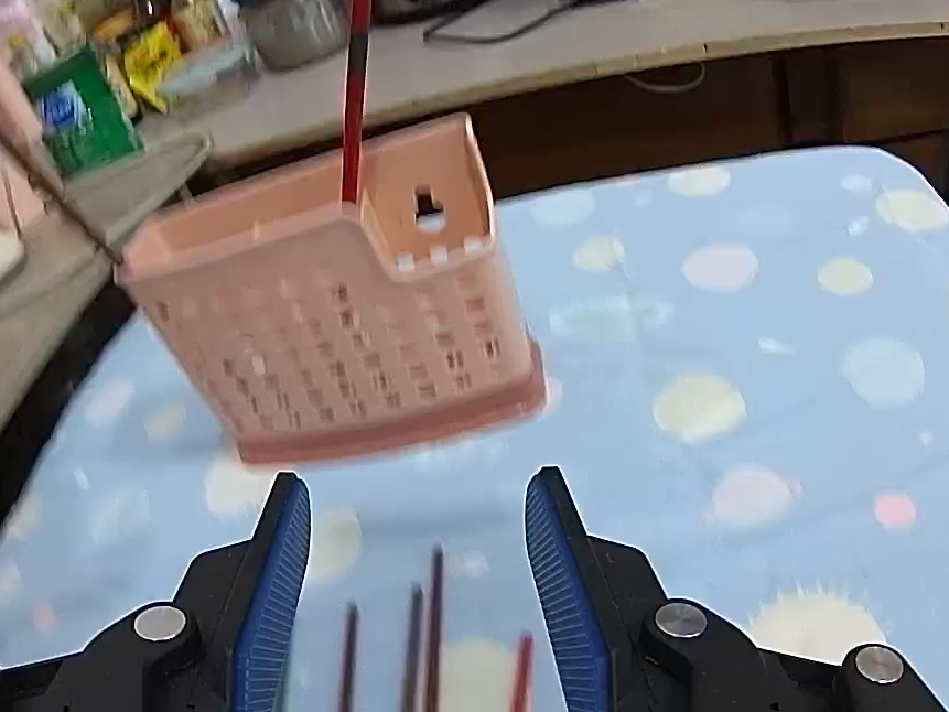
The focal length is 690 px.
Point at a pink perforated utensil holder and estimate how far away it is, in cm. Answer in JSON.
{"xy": [330, 326], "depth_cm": 32.2}
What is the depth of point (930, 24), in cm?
51.5
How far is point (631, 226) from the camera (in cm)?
45.4
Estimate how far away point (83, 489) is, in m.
0.431
